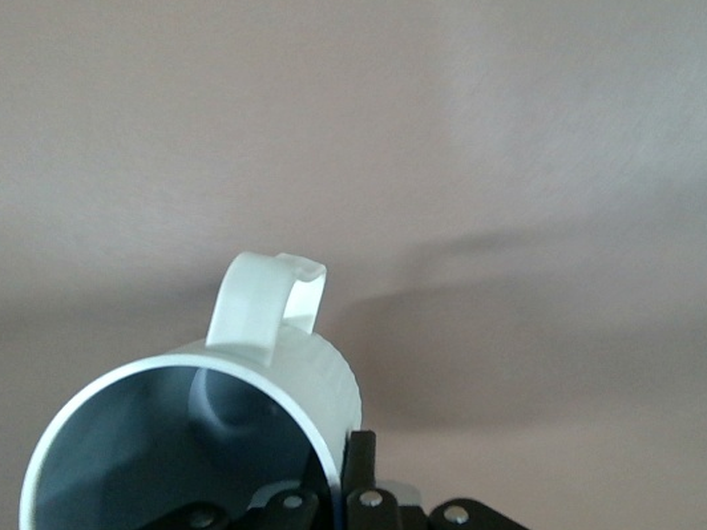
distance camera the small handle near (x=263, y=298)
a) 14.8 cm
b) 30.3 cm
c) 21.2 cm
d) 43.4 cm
a)
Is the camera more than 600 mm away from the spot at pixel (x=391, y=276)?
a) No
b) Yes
a)
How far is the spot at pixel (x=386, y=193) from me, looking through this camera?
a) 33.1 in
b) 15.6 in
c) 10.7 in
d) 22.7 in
c)
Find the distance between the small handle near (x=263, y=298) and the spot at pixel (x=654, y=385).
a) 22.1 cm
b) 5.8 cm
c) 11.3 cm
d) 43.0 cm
a)
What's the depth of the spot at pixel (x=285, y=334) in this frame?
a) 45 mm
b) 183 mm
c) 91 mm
b)
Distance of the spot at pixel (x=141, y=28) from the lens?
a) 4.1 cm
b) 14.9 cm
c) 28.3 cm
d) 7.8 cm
c)
